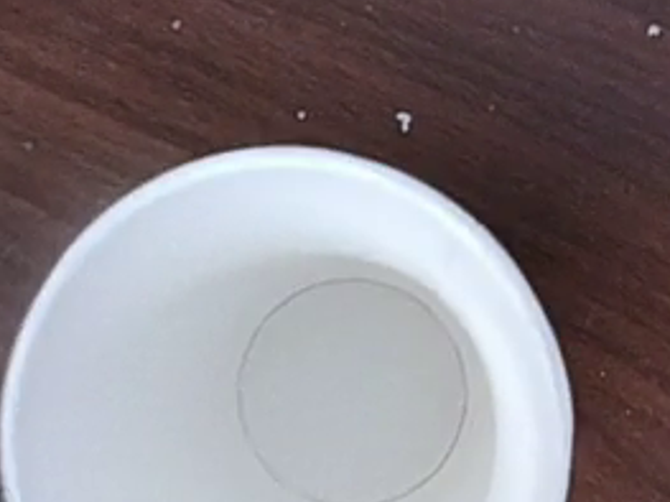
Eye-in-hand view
From the camera's viewpoint, the farther of the point at (x=177, y=281) and the point at (x=26, y=268) is the point at (x=26, y=268).
From the camera's viewpoint, the farther of the point at (x=238, y=141) and the point at (x=426, y=205) is the point at (x=238, y=141).
A string stretched from the point at (x=80, y=29) to the point at (x=177, y=281) would measure 6.4 inches.
From the viewpoint of this photo, the point at (x=80, y=29) is 11.1 inches away.
The z-distance from the camera to the point at (x=110, y=128) is 11.0 inches.
Relative to the camera, the point at (x=215, y=59) sits at a depth of 10.9 inches.
The real-world distance between the point at (x=215, y=59) and the point at (x=238, y=141) is approximately 1.1 inches.
distance from the point at (x=426, y=205) to the point at (x=110, y=128) is roughly 7.1 inches
